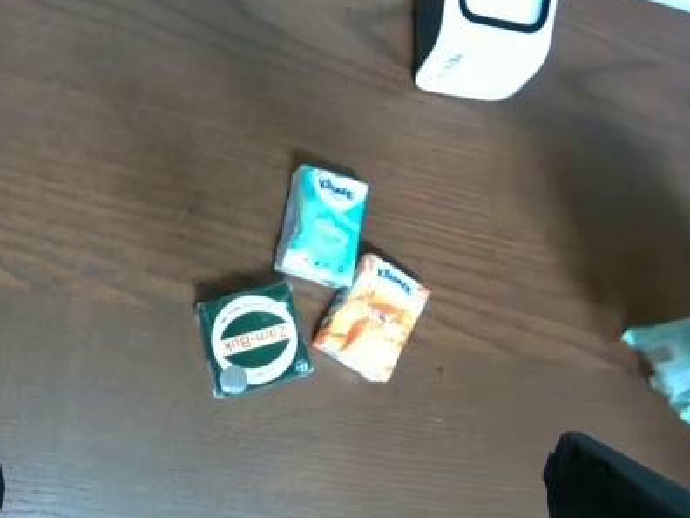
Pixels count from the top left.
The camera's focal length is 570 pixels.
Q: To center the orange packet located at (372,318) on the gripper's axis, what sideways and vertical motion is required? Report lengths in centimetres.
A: 7 to the right and 12 down
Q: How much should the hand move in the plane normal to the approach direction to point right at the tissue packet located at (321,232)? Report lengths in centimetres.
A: 3 to the right and 7 down
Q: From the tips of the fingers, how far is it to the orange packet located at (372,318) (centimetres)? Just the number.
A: 29
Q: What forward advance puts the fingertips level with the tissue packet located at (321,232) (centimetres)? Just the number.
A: 28
